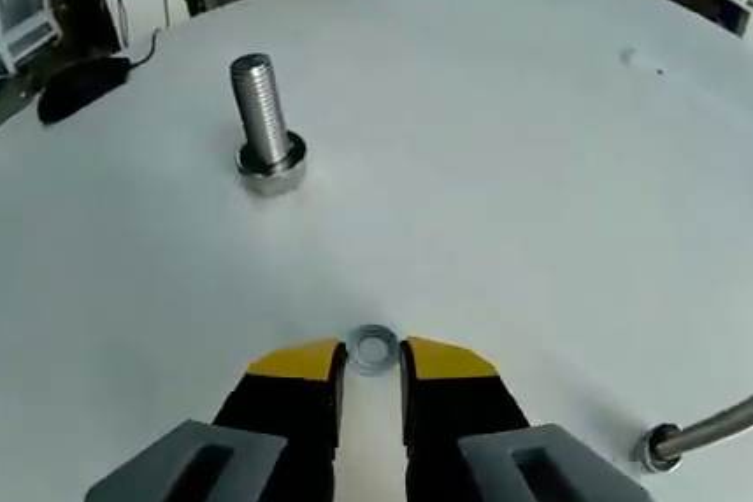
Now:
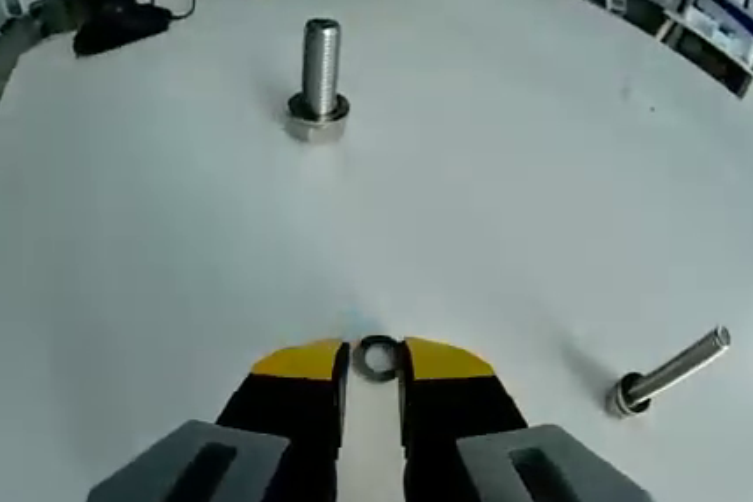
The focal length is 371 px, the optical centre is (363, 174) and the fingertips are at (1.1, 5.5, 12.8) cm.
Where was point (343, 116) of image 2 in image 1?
[301, 157]
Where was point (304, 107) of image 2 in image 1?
[253, 160]
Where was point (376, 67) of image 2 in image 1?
[345, 80]
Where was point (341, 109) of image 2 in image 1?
[297, 149]
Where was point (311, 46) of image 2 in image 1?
[243, 89]
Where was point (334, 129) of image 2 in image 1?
[293, 175]
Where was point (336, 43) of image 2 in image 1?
[270, 81]
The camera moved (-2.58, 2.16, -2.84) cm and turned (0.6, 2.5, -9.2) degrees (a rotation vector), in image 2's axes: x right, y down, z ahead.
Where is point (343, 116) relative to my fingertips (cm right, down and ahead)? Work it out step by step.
In image 1: (301, 157)
Lens distortion: small
Without the rotation = (301, 157) rotated by (-0.6, -2.5, 9.2) degrees = (288, 150)
Shift in x = 288 − 343 = -55 px
Pixels from centre = 288 − 363 = -75 px
Depth = (focal length × move right − pixels from centre × move ahead) ÷ shift = (371 × (-2.58) − (-75) × (-2.84)) ÷ (-55) = (-957.18 − 213) ÷ (-55) = -1170.18 ÷ (-55) = 21.3 cm
Right of the camera = (x − centre x) × depth ÷ focal length = (343 − 363) × 21.3 ÷ 371 = -1.1 cm
Down from the camera = (y − centre y) × depth ÷ focal length = (116 − 174) × 21.3 ÷ 371 = -3.3 cm
Offset = (right, down, depth) − fingertips = (-1.1, -3.3, 21.3) − (1.1, 5.5, 12.8) = (-2.2, -8.8, 8.5) cm
Would closing now pinch that exact spot? no
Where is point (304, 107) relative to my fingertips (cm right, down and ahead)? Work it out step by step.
In image 1: (253, 160)
Lens distortion: small
Without the rotation = (253, 160) rotated by (-0.6, -2.5, 9.2) degrees = (239, 145)
Shift in x = 239 − 304 = -65 px
Pixels from centre = 239 − 363 = -124 px
Depth = (focal length × move right − pixels from centre × move ahead) ÷ shift = (371 × (-2.58) − (-124) × (-2.84)) ÷ (-65) = (-957.18 − 352.16) ÷ (-65) = -1309.34 ÷ (-65) = 20.1 cm
Right of the camera = (x − centre x) × depth ÷ focal length = (304 − 363) × 20.1 ÷ 371 = -3.2 cm
Down from the camera = (y − centre y) × depth ÷ focal length = (107 − 174) × 20.1 ÷ 371 = -3.6 cm
Offset = (right, down, depth) − fingertips = (-3.2, -3.6, 20.1) − (1.1, 5.5, 12.8) = (-4.3, -9.1, 7.3) cm
Would closing now pinch that exact spot? no
